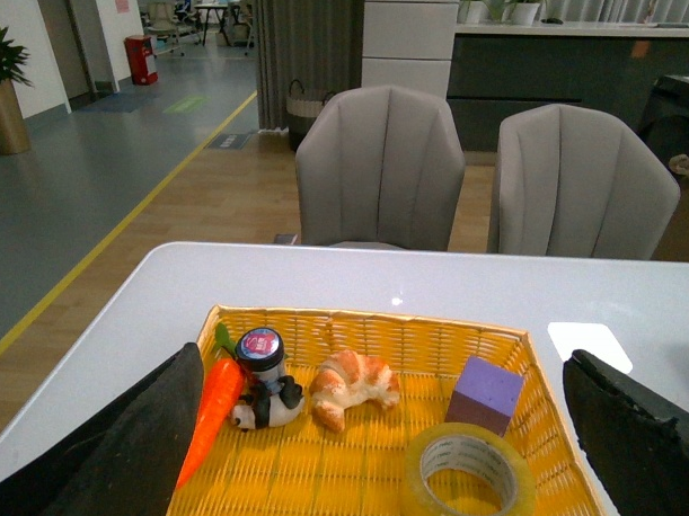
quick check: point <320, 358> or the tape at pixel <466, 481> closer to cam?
The tape at pixel <466, 481>
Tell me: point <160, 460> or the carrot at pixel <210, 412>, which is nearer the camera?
Point <160, 460>
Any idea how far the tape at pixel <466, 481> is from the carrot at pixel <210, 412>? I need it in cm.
25.4 cm
